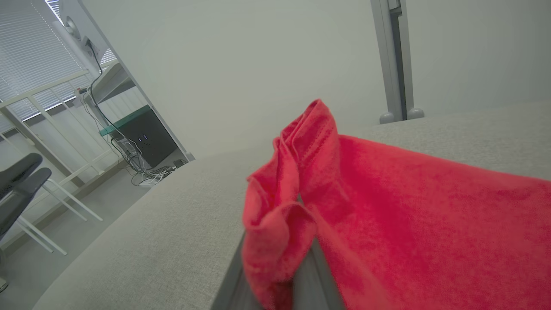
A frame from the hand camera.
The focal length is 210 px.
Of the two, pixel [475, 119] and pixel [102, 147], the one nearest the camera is pixel [475, 119].
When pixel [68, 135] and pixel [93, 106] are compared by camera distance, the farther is pixel [68, 135].
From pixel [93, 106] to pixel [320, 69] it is 6 feet.
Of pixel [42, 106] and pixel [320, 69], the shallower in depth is pixel [320, 69].
